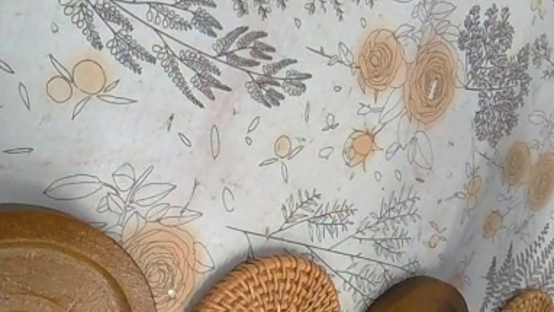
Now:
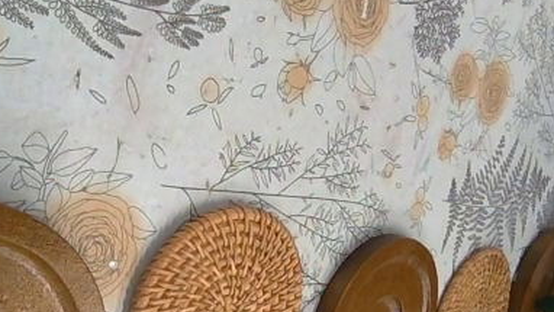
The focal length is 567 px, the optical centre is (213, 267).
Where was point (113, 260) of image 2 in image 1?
[172, 288]
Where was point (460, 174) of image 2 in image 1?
[501, 254]
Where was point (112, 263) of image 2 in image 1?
[171, 291]
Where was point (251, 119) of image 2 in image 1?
[315, 177]
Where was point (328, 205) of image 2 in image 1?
[373, 266]
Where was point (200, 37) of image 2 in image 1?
[282, 98]
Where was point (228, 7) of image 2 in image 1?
[310, 75]
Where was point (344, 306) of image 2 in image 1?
out of view
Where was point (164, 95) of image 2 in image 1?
[242, 145]
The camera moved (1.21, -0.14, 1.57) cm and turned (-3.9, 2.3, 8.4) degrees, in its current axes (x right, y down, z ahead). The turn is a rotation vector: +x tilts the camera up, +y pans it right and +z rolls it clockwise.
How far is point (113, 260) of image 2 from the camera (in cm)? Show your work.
In image 1: (172, 288)
Lens distortion: small
Without the rotation = (172, 288) rotated by (3.9, -2.3, -8.4) degrees = (150, 257)
Parallax in x = 150 - 113 = 37 px
Pixels from centre = 150 - 213 = -63 px
Depth = (focal length * move right - pixels from centre * move ahead) / parallax = (567 * 1.21 - (-63) * 1.57) / 37 = (686.07 - (-98.91)) / 37 = 784.98 / 37 = 21.2 cm
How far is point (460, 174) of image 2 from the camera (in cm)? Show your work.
In image 1: (501, 254)
Lens distortion: small
Without the rotation = (501, 254) rotated by (3.9, -2.3, -8.4) degrees = (467, 176)
Parallax in x = 467 - 460 = 7 px, too small to triangulate
Depth by eye ~ 35.7 cm
